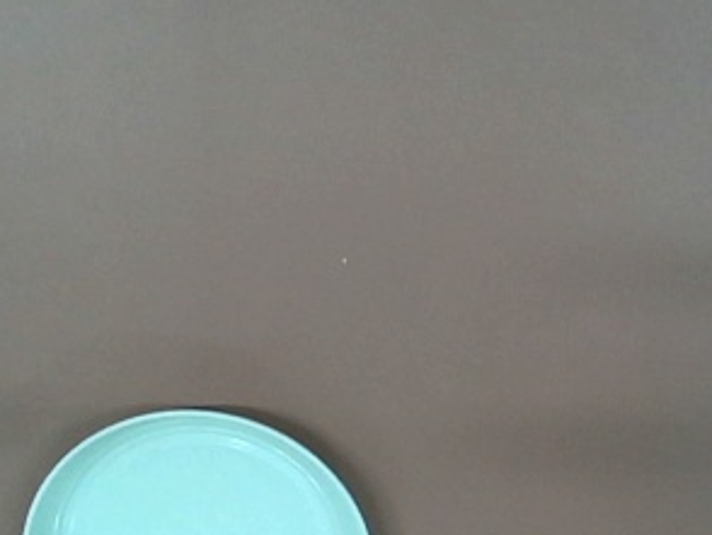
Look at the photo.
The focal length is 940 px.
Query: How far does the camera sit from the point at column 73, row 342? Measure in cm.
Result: 51.2 cm, roughly.
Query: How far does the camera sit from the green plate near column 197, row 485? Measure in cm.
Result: 52.0 cm, roughly.
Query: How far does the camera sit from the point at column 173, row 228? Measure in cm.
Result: 49.7 cm, roughly.
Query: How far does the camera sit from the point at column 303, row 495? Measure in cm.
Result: 51.9 cm, roughly.
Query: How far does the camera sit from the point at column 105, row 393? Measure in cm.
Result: 51.8 cm, roughly.
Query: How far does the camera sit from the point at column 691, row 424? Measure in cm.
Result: 50.7 cm, roughly.
